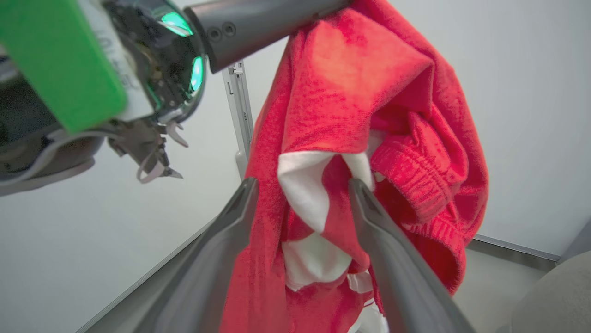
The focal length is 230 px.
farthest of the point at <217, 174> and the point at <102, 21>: The point at <217, 174>
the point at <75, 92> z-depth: 6.4 centimetres
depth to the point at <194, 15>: 8.8 centimetres
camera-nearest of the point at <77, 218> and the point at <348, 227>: The point at <348, 227>
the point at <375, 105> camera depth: 9.6 centimetres
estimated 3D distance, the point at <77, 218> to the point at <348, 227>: 56.6 centimetres
